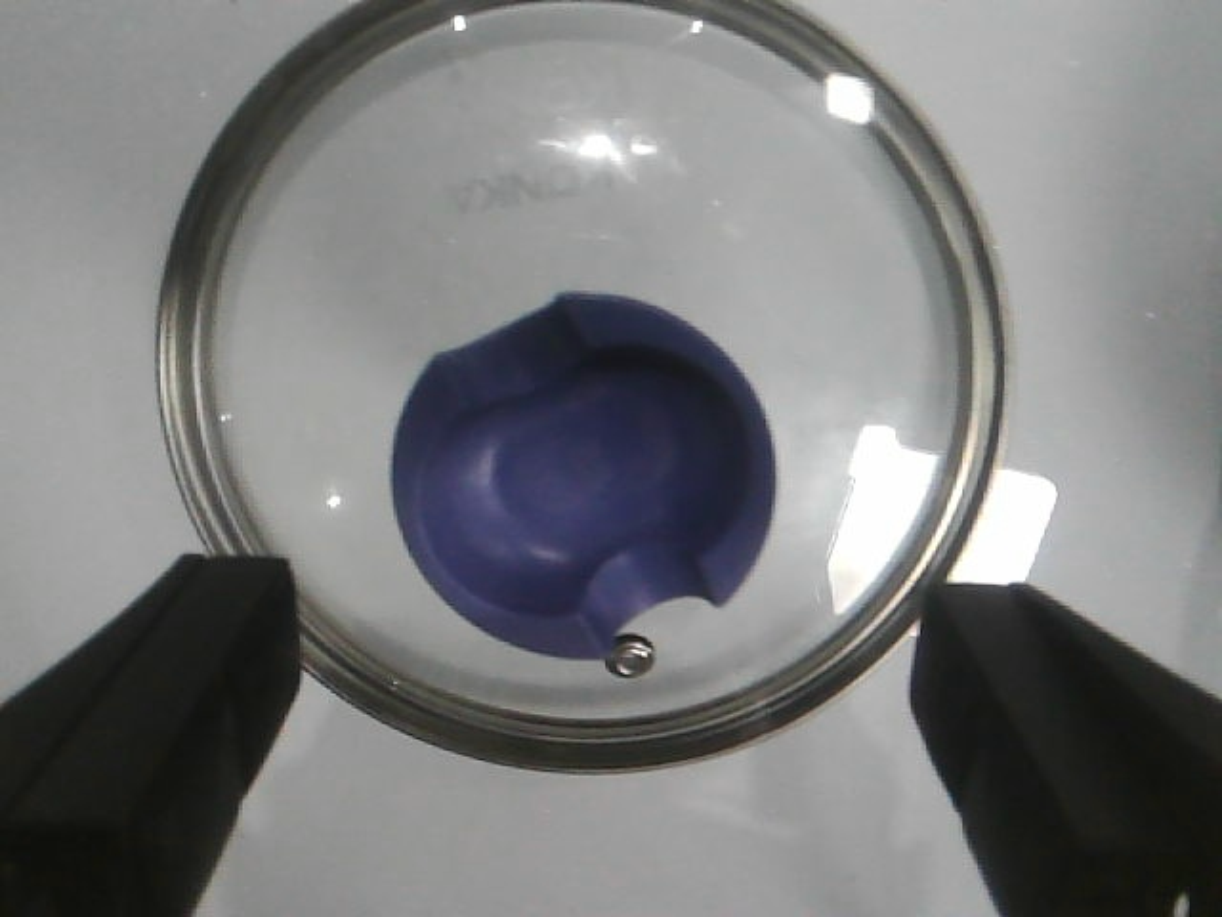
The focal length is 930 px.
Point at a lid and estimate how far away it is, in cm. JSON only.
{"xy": [443, 266], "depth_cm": 19.9}
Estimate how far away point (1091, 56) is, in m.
0.189
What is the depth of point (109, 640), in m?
0.087
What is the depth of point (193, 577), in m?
0.096
